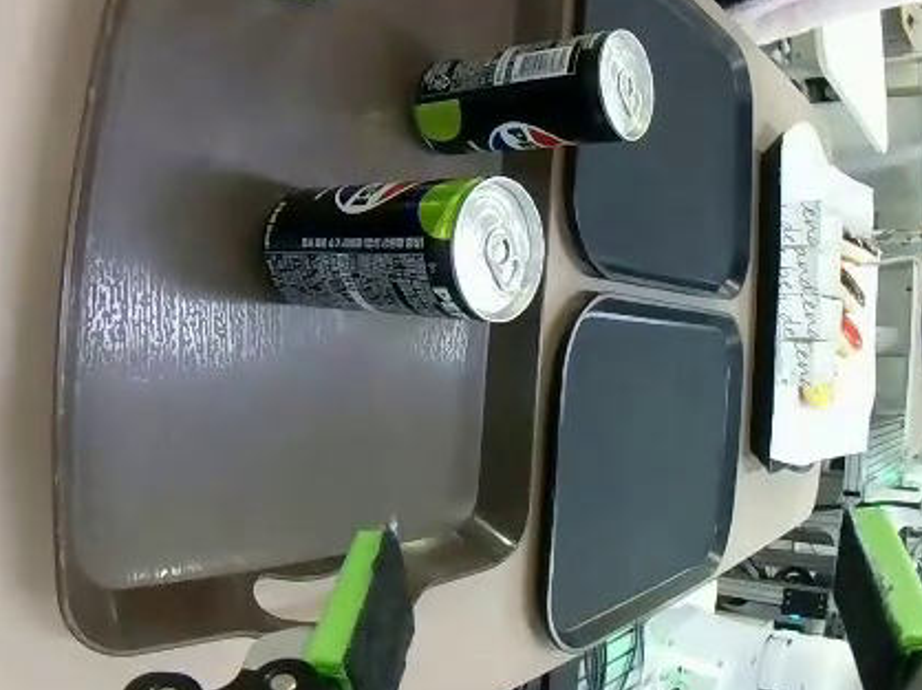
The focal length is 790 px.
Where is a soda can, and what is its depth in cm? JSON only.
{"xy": [574, 91], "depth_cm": 34.3}
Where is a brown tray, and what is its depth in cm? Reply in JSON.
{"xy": [241, 428], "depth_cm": 32.2}
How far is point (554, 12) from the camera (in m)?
0.470
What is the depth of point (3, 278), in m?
0.230
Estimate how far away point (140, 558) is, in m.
0.278
